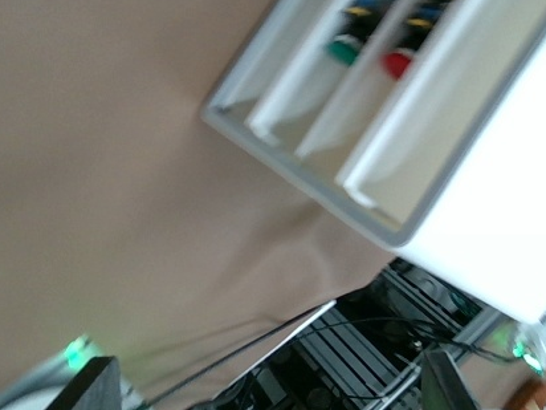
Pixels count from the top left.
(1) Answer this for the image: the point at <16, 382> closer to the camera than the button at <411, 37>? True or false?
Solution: false
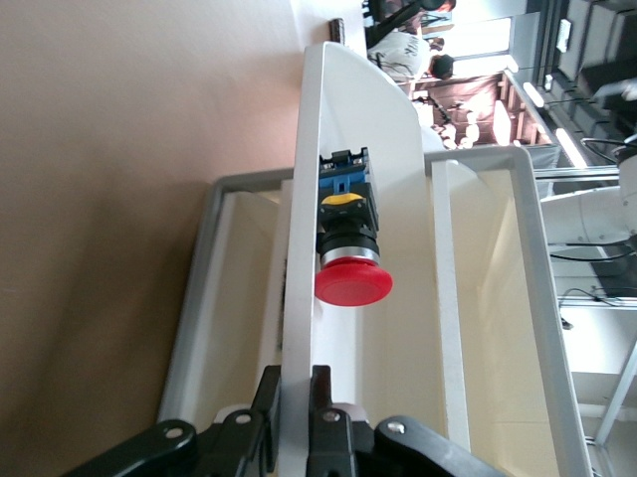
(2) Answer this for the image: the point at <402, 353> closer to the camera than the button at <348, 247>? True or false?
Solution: false
